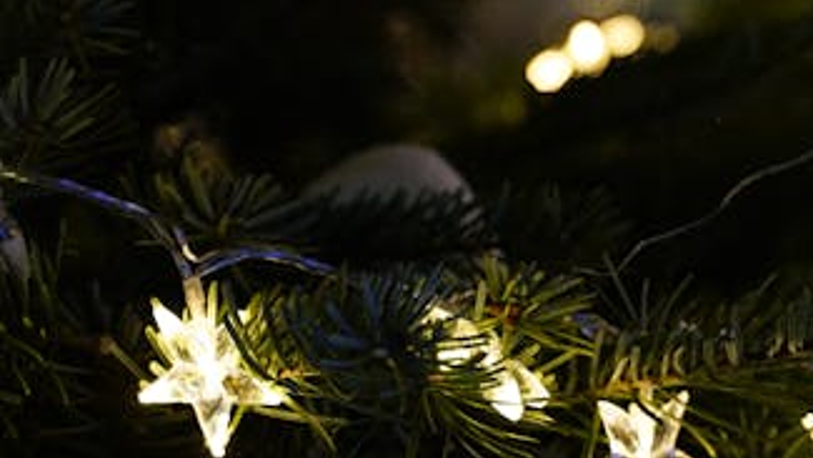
- Let me know the depth of the pine branch at (774,331). Give it in cm.
- 72.0 cm
- what is distance between the illuminated star ornament at (203,369) and the pine branch at (774,331)
Give it in cm.
- 14.2 cm
- Distance of the illuminated star ornament at (203,369) from the lens, in cm?
- 71.3 cm
- What would you say the width of the illuminated star ornament at (203,369) is, in cm?
- 3.8 cm
